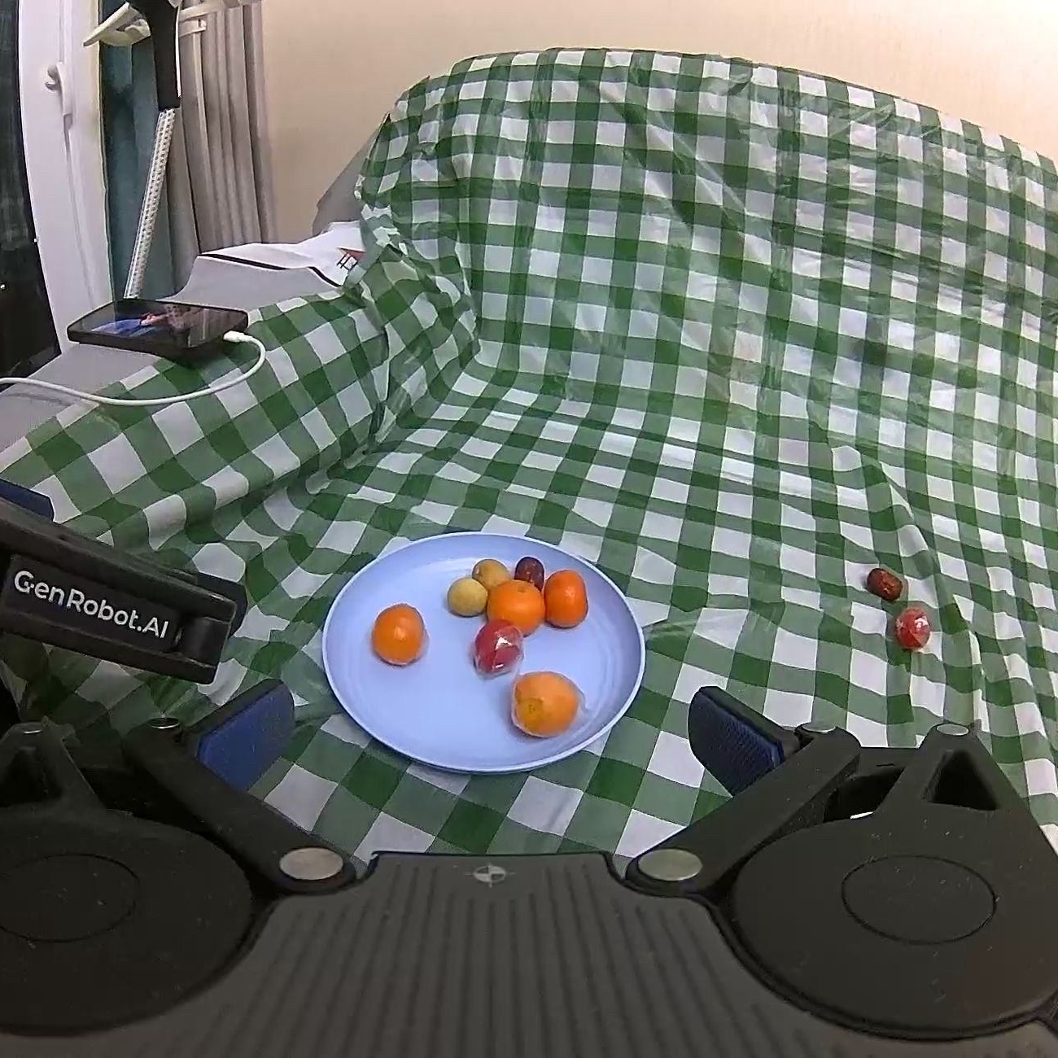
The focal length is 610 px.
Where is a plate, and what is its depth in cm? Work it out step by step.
Location: (368, 692)
Endpoints: (321, 653), (646, 653)
Span in the image = 646 - 321 = 325 px
True span: about 20.0 cm
Depth = focal length * true span / span in the image = 610 * 20.0 / 325 = 37.5 cm
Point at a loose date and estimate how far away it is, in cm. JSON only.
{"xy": [885, 583], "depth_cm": 42.7}
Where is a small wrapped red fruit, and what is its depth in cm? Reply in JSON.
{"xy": [913, 627], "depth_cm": 37.8}
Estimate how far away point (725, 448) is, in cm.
60.1
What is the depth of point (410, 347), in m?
0.601
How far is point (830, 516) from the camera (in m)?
0.510
